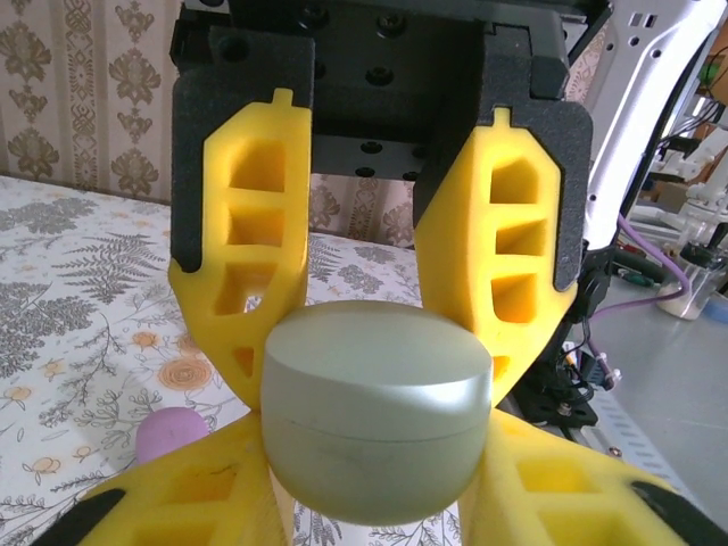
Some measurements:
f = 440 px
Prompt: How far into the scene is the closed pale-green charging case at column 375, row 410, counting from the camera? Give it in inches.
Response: Roughly 2.5 in

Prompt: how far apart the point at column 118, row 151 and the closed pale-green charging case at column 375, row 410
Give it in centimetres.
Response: Roughly 72.3 cm

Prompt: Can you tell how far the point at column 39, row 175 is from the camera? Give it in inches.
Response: Roughly 25.9 in

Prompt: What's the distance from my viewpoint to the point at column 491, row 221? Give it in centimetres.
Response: Roughly 9.1 cm

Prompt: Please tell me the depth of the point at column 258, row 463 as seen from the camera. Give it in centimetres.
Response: Roughly 7.1 cm

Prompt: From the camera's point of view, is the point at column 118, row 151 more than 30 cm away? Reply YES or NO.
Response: YES

